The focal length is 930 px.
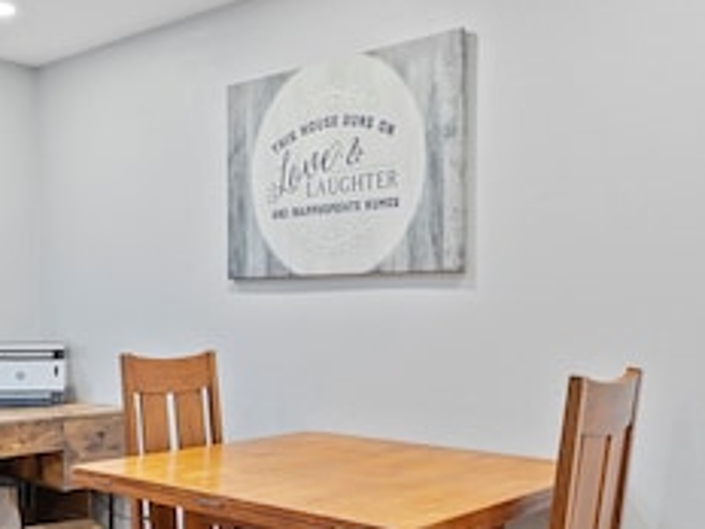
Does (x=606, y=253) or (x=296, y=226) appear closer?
(x=606, y=253)

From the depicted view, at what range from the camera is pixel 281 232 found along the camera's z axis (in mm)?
3372

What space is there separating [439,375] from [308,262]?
2.06 feet

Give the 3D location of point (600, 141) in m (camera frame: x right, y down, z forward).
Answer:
(0.66, -0.33, 2.72)

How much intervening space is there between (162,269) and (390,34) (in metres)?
1.38

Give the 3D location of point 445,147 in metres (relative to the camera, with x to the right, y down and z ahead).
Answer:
(0.27, -0.36, 2.97)

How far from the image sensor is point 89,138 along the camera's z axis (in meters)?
4.16

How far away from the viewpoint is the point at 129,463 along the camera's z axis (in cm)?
257

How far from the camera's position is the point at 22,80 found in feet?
14.3

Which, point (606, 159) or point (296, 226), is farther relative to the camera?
point (296, 226)

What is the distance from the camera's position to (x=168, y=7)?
3.63 metres

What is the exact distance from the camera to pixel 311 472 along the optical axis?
2484mm

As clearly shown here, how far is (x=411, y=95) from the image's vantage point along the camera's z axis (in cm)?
305

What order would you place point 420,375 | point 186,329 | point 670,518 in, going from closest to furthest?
point 670,518 < point 420,375 < point 186,329

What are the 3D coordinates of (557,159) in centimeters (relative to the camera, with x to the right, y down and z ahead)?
(56, -29, 280)

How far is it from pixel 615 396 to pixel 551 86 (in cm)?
110

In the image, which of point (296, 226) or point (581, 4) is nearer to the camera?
point (581, 4)

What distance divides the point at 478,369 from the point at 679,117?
0.89 meters

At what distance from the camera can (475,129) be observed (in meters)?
2.95

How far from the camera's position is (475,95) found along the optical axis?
9.71 feet

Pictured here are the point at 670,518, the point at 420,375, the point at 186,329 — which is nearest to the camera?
the point at 670,518

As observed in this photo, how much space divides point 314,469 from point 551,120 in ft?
3.95

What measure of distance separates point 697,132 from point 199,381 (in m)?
1.69
